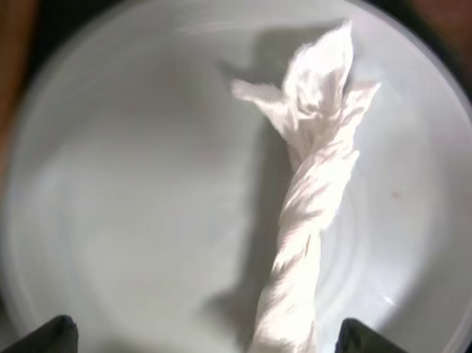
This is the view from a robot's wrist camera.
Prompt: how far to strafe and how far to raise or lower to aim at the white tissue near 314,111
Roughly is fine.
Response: 44 millimetres right, 43 millimetres up.

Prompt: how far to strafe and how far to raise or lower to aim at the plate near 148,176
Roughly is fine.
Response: 26 millimetres left, 12 millimetres up.

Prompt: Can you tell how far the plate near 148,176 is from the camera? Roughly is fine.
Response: Approx. 168 millimetres.

